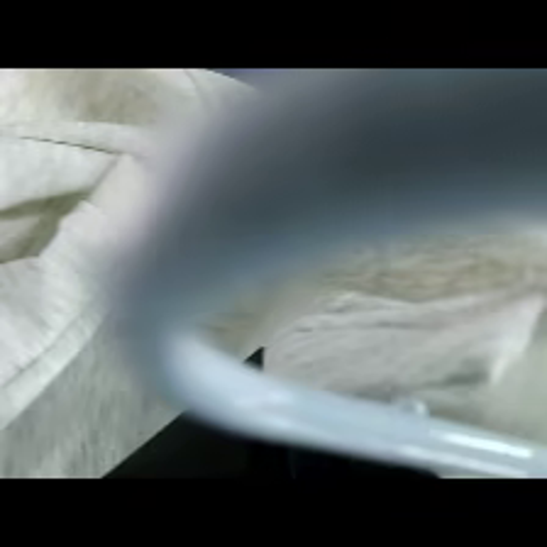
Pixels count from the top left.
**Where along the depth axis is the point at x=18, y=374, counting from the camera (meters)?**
0.282 m.

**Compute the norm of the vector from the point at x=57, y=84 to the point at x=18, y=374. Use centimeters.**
14.1 cm.

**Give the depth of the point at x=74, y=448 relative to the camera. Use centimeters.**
30.2 cm.

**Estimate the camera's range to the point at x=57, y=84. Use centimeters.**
28.0 cm.

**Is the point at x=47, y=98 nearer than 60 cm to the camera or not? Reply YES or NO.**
YES.

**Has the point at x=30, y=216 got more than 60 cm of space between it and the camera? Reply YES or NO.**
NO.

